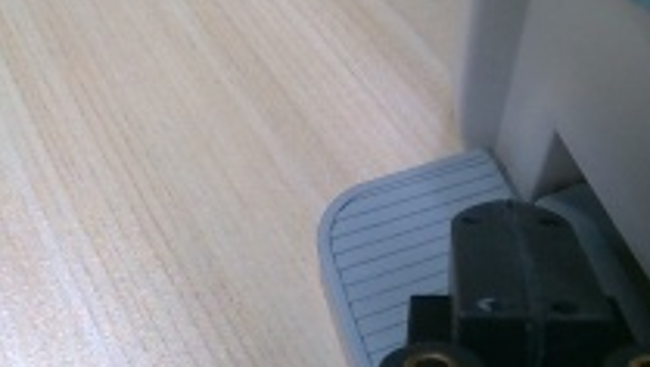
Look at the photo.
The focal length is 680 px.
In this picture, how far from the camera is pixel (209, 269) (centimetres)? 12.8 centimetres.
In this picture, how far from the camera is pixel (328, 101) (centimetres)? 15.1 centimetres.
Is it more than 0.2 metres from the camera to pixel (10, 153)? No.
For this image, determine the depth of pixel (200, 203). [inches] 5.4 inches.
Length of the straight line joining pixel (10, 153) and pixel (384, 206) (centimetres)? 7.6 centimetres.
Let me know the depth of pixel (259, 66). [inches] 6.2 inches.
